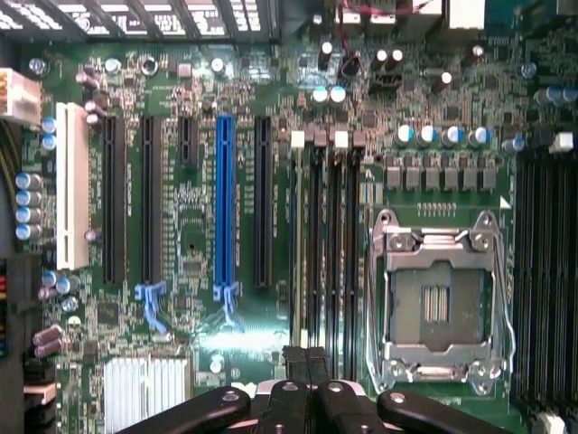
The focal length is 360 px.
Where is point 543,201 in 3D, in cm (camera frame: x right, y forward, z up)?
(14.0, 19.4, 1.1)

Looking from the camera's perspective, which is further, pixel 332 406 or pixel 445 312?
pixel 445 312

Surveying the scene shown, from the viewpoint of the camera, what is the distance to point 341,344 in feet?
0.651

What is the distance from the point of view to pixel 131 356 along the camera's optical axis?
20.0 centimetres

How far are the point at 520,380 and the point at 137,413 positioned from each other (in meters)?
0.213

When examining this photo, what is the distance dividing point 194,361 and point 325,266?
3.60 inches

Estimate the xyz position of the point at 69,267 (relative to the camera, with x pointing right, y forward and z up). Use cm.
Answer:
(-11.5, 18.5, -2.4)

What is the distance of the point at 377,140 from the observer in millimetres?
197

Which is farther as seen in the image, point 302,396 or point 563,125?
point 563,125

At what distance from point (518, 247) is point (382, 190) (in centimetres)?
8.3

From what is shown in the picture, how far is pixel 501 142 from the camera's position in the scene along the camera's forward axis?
0.647 ft

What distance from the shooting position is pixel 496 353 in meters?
0.195

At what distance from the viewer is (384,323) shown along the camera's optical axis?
0.197 metres

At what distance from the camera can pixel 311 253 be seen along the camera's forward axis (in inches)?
7.77

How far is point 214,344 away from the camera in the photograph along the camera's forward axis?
0.656 ft

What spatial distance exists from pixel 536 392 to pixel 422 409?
0.531 feet

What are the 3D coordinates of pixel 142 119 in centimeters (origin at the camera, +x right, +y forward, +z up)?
(-7.8, 19.0, 5.4)

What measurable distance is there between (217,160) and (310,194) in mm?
54

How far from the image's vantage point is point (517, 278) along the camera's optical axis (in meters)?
0.197

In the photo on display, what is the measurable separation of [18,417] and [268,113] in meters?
0.199
